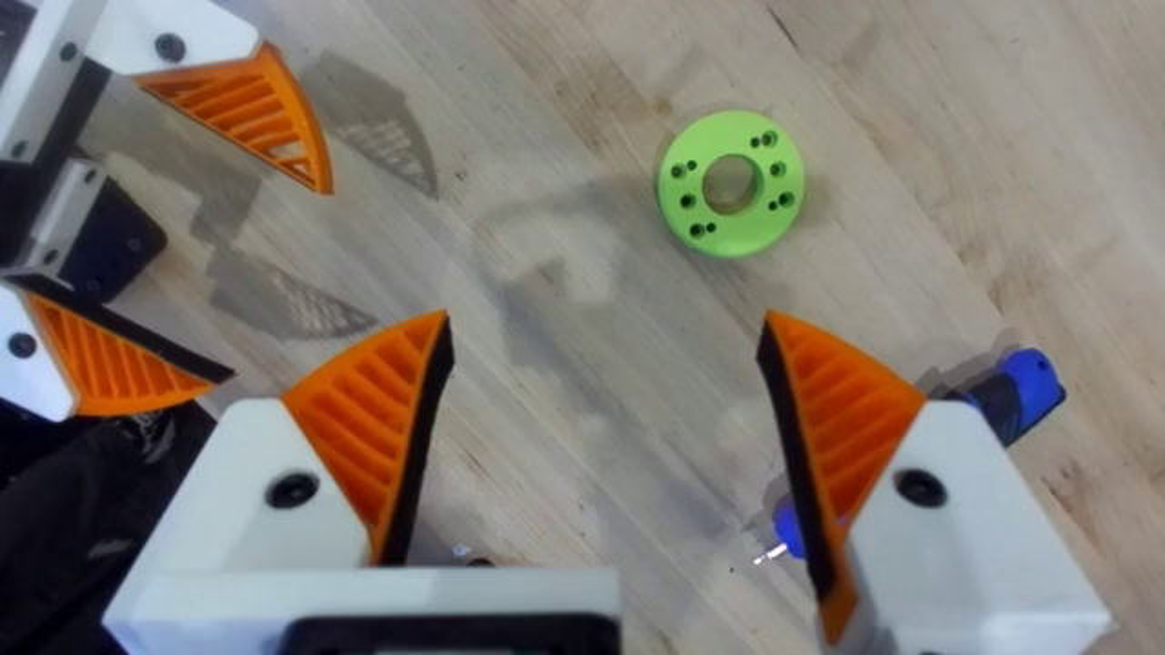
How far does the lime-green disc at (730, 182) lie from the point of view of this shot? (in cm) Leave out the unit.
43.2
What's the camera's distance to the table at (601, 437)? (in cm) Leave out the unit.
46.7
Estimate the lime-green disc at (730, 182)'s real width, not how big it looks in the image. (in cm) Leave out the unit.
8.9
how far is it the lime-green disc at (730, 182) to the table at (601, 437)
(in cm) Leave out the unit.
19.4
